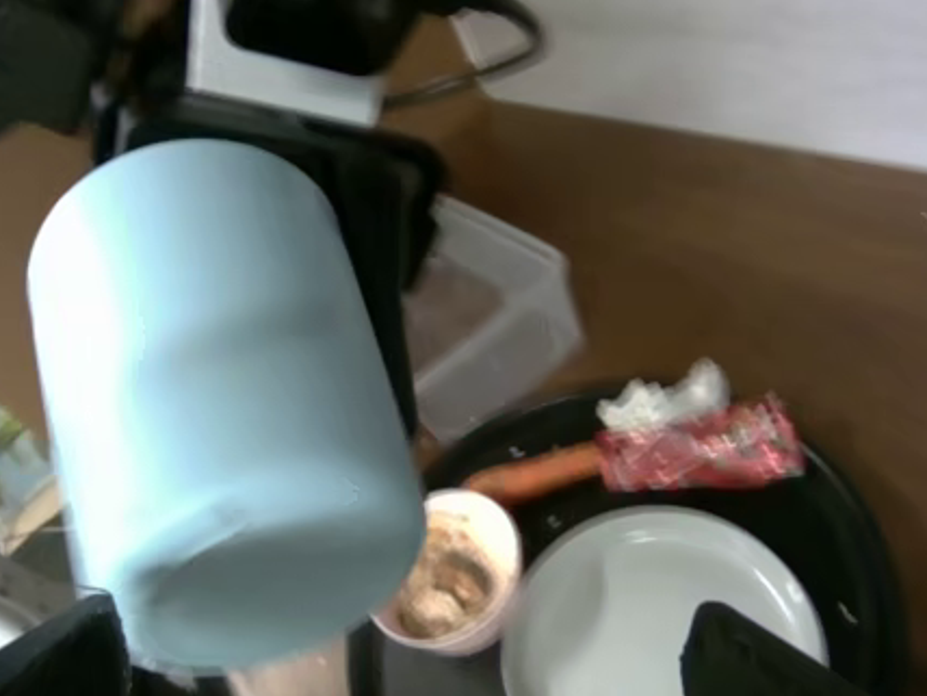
In this image, is the red shiny wrapper at [730, 447] narrower than 10cm? yes
Longest side of the red shiny wrapper at [730, 447] — how long? Use centimetres. A rough figure will do. Digits only. 13
camera to the red shiny wrapper at [730, 447] distance pls
Use centimetres. A rough figure will do. Digits only. 48
Need depth of the white plate at [648, 562] from the camera. Use centimetres. A rough figure will do. Digits only. 48
